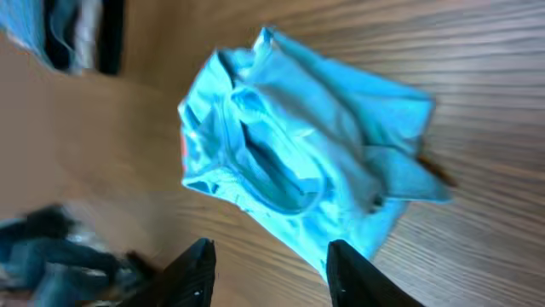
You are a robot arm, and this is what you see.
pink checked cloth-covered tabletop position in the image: Not in this picture
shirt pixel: [297, 146]
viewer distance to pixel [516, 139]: 19.7 centimetres
